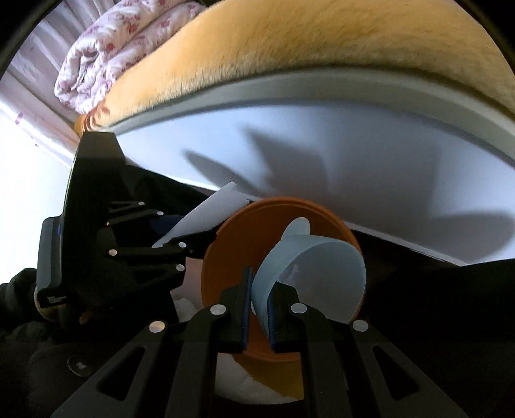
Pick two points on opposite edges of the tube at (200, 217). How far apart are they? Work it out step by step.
Physical span ≈ 2.7 cm
Endpoints: (194, 208), (209, 230)
Apparent span = sqrt((209 - 194)^2 + (230 - 208)^2) = 27 px
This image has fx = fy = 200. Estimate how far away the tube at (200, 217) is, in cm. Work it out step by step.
Distance from the camera = focal length * physical span / apparent span = 200 * 2.7 / 27 = 20.0 cm
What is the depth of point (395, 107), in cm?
8.9
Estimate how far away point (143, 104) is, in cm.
17.6
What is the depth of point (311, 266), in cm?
13.2
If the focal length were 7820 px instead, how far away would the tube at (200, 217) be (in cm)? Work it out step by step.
Distance from the camera = focal length * physical span / apparent span = 7820 * 2.7 / 27 = 782.0 cm
